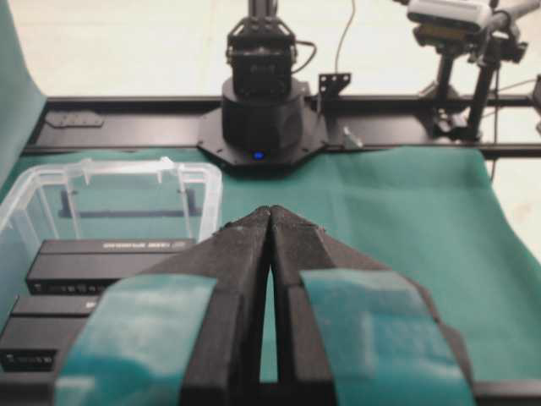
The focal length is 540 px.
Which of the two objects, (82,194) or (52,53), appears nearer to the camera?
(82,194)

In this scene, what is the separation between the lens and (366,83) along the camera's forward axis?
2.401 m

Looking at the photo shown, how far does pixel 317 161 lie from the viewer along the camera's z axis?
2.615 ft

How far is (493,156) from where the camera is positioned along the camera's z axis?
82.4 cm

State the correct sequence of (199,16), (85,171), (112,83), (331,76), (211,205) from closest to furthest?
(211,205)
(85,171)
(331,76)
(112,83)
(199,16)

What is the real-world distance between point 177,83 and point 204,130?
64.68 inches

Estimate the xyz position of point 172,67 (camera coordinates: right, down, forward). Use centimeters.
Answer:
(-41.8, -62.1, 253.4)

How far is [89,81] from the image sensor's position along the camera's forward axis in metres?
2.411

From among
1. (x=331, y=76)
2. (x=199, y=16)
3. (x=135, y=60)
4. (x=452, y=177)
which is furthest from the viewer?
(x=199, y=16)

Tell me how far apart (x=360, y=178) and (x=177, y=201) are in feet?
1.061

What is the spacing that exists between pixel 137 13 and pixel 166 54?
61.8 cm

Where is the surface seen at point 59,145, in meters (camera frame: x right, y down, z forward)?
(-0.314, -0.083, 0.835)

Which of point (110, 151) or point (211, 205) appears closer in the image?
point (211, 205)

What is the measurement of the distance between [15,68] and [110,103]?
0.517 feet

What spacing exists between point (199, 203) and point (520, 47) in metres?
0.556

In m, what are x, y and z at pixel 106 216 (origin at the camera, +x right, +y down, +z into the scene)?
(-0.160, 0.019, 0.557)

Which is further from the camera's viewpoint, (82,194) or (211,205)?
(82,194)

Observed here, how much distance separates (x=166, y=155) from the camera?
81.6cm

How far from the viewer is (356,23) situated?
297.4cm

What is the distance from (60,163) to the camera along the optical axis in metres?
0.793

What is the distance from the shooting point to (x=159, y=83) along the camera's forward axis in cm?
240.1

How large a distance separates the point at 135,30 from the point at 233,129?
2.330 metres

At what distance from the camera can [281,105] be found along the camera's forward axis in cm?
75.6
